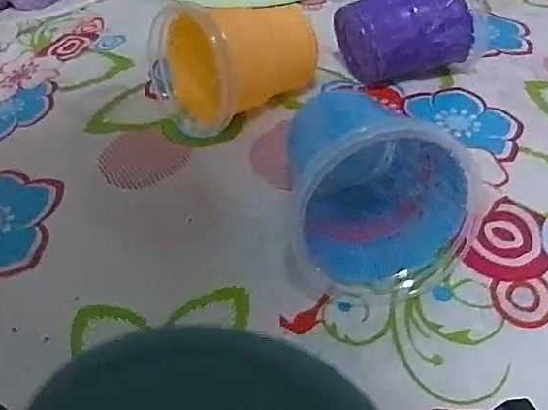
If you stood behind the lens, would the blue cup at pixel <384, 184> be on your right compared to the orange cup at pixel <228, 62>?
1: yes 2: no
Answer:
1
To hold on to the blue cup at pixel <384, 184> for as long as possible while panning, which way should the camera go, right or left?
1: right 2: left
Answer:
1
